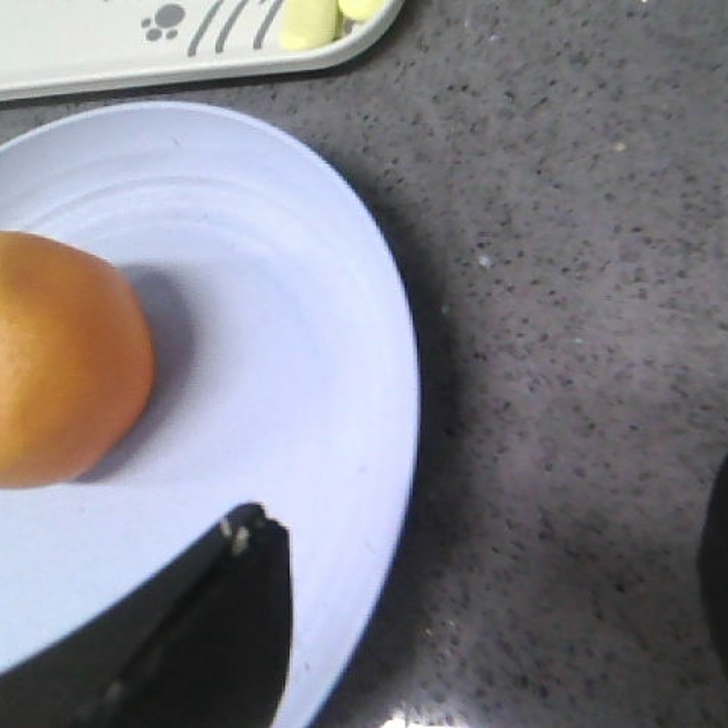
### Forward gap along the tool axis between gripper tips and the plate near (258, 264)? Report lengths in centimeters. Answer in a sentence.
The forward offset of the plate near (258, 264) from the gripper's fingertips along the gripper's axis is 14.1 centimeters.

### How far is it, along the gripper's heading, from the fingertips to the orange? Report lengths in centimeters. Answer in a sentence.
Counting only the direction the gripper points, the orange is ahead of the jaw tips by 9.0 centimeters.

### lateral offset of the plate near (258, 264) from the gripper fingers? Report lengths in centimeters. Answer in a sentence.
Relative to the jaws, the side-to-side position of the plate near (258, 264) is 7.5 centimeters to the left.

